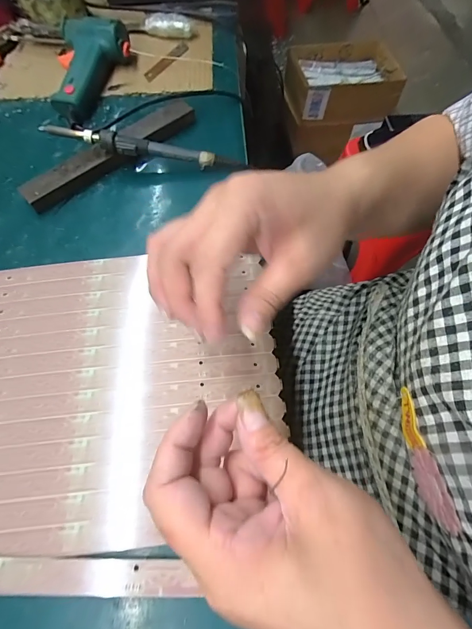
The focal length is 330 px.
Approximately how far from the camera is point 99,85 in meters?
0.430

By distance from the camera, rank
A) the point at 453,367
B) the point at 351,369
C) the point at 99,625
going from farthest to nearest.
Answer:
the point at 351,369, the point at 99,625, the point at 453,367

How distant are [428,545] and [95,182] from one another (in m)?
0.434

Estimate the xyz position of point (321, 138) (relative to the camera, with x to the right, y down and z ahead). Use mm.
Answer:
(316, -654, 1227)

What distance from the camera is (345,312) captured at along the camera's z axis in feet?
1.141

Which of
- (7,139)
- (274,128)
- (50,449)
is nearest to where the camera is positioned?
(50,449)

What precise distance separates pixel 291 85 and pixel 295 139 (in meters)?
0.195

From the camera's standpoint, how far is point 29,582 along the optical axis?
0.199 m

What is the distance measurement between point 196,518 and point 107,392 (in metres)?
0.150

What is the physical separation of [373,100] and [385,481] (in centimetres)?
130.2

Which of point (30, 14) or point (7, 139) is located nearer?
point (7, 139)

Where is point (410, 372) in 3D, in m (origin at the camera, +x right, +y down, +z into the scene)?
(0.102, 0.034, 0.194)

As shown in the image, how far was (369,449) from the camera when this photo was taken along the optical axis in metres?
0.250

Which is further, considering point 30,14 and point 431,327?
point 30,14

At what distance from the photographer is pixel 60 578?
200 mm

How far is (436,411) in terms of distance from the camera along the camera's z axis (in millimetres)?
174

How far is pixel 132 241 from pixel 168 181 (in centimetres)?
10.2

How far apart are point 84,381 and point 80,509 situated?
8.6 centimetres

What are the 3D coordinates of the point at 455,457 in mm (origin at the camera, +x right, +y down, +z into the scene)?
(106, 69, 160)

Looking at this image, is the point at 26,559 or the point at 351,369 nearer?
the point at 26,559

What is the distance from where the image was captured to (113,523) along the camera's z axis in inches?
8.45

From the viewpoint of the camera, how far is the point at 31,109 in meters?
0.426

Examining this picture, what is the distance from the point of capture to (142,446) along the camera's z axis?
0.769 feet
